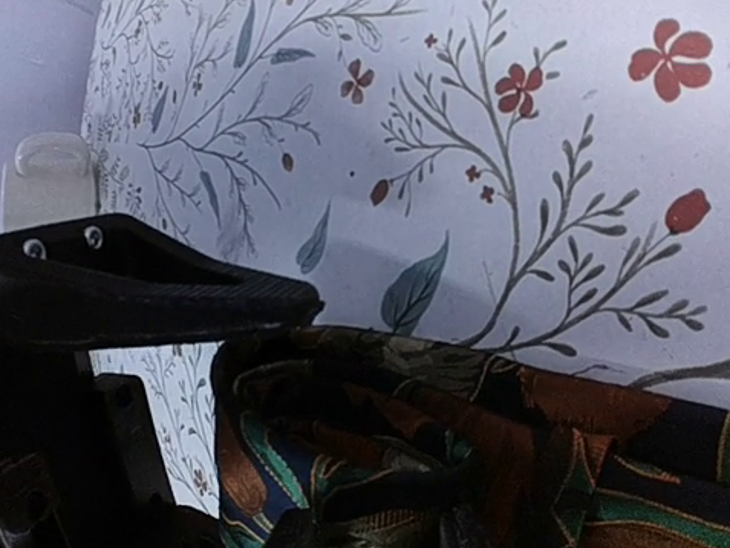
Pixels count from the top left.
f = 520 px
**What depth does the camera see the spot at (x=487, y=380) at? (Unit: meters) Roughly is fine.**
0.11 m

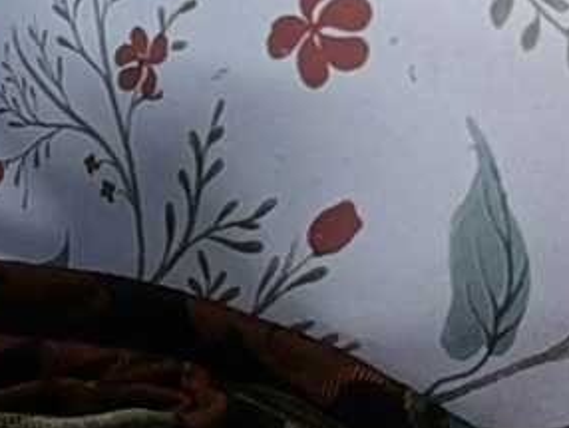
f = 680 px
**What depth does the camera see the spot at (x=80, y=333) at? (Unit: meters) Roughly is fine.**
0.11 m

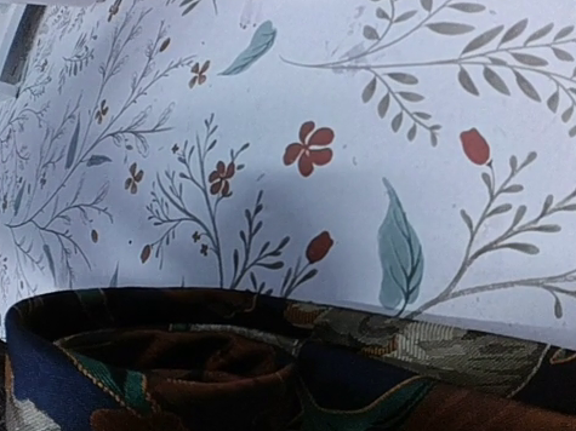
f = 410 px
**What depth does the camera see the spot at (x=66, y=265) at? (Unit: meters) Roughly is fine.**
0.21 m

